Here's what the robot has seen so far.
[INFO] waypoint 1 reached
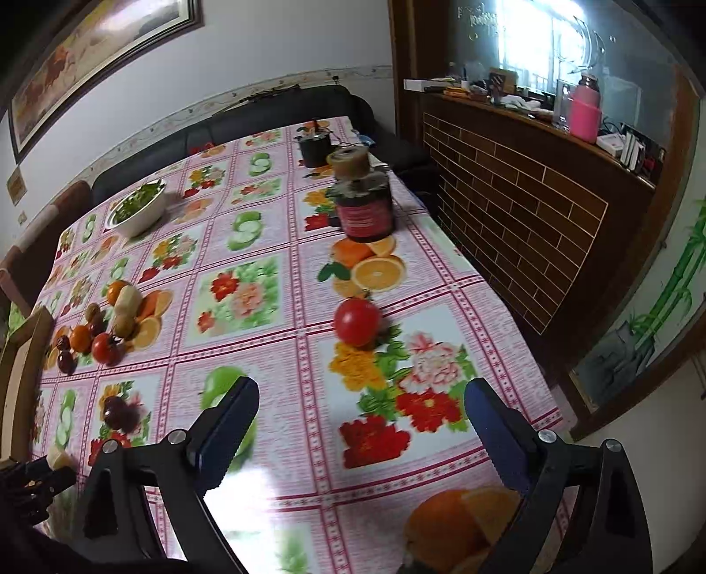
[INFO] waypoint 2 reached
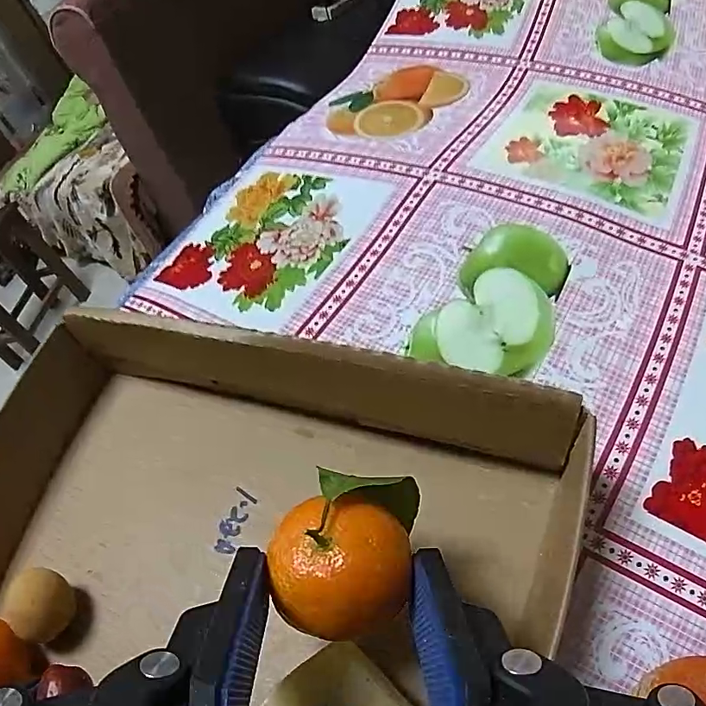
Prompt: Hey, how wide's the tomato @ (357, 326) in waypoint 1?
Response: About 1.3 inches.

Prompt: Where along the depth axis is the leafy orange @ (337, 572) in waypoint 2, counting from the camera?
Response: About 4.3 inches.

